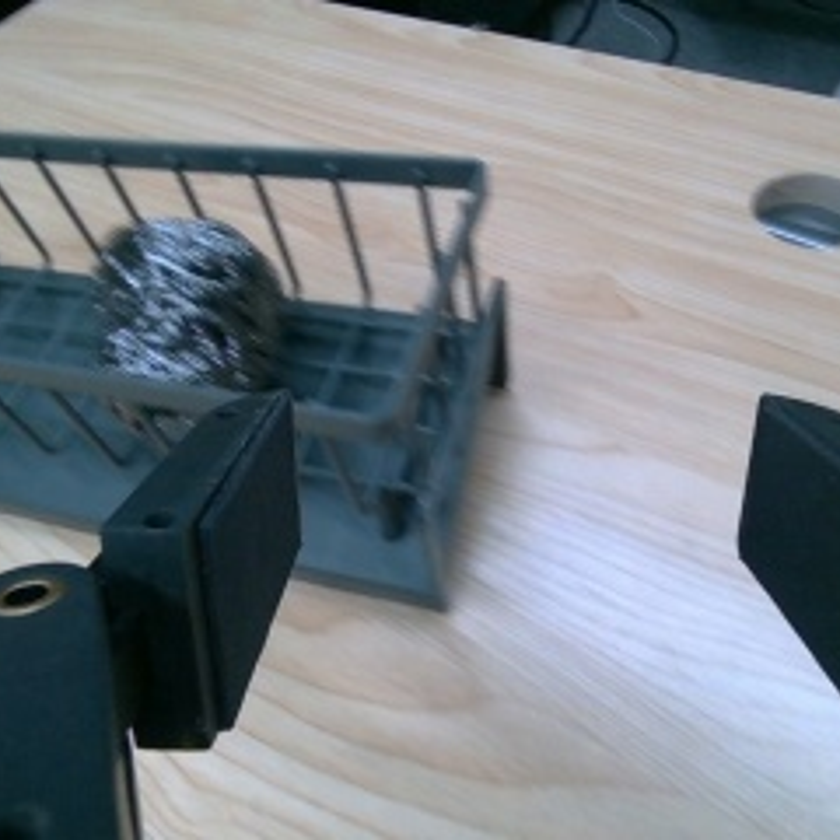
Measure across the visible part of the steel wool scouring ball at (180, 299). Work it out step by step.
Physical size ~ 4.8 cm
Edges: (104, 291), (278, 311)
Size in pixels = sqrt((278 - 104)**2 + (311 - 291)**2) = 175 px
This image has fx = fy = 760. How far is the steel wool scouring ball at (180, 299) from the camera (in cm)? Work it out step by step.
Depth = focal length * physical size / size in pixels = 760 * 4.8 / 175 = 20.8 cm
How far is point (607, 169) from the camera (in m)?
0.358
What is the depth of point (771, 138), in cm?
35.7
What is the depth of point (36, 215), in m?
0.395
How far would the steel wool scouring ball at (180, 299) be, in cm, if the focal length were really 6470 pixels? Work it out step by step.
Depth = focal length * physical size / size in pixels = 6470 * 4.8 / 175 = 177.5 cm
